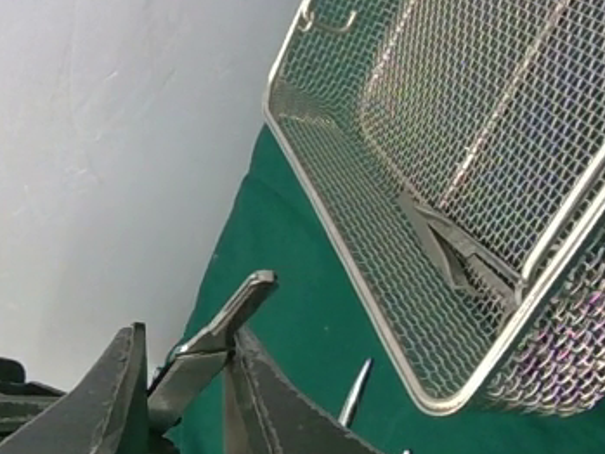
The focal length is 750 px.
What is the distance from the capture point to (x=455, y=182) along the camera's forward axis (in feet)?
1.43

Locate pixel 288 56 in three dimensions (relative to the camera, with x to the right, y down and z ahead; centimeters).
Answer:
(-1.2, -12.3, 55.3)

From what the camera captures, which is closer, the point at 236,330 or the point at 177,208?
the point at 236,330

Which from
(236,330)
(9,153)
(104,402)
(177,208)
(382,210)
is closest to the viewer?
(104,402)

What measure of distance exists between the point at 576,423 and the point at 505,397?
0.158ft

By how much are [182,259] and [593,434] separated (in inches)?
23.49

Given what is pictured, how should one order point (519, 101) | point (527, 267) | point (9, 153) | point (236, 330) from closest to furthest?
point (236, 330) < point (527, 267) < point (519, 101) < point (9, 153)

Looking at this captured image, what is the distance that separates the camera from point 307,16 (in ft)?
1.77

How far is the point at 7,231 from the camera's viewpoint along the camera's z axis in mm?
779

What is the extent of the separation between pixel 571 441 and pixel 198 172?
57.4 cm

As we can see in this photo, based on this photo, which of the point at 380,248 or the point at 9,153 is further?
the point at 9,153

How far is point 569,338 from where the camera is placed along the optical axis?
0.28 m

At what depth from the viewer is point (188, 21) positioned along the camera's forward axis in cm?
77.6

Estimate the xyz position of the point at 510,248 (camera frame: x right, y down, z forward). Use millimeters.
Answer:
(99, 11, 382)

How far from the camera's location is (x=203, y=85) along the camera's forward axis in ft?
2.62

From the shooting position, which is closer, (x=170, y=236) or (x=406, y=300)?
(x=406, y=300)

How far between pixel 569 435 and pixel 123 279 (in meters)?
0.60

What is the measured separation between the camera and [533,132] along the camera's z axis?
390mm

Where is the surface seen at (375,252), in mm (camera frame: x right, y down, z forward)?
(37, 14, 408)

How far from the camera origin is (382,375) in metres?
0.45

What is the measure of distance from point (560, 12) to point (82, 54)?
505mm

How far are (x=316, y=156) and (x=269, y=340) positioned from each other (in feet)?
0.58

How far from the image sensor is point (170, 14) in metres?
0.77
